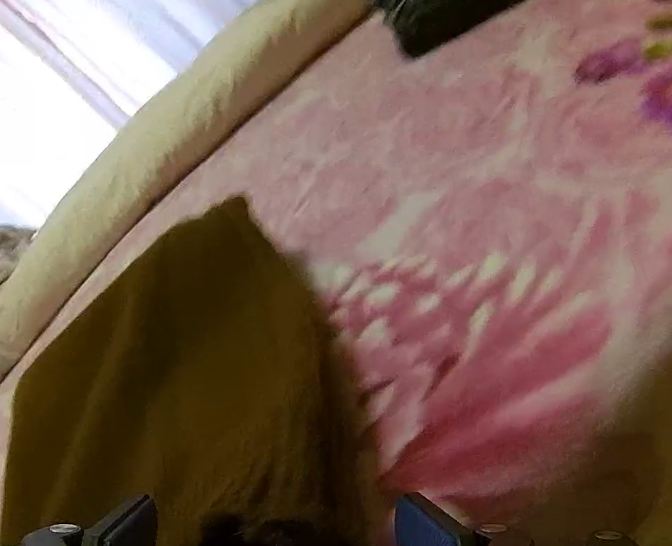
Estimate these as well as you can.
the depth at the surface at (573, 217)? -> Approximately 20.1 centimetres
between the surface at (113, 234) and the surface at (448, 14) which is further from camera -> The surface at (113, 234)
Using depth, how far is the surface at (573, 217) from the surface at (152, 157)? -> Approximately 65.1 centimetres
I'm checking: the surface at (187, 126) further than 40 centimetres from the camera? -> Yes
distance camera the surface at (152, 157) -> Approximately 72.4 centimetres
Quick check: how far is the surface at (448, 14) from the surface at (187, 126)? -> Approximately 43.0 centimetres
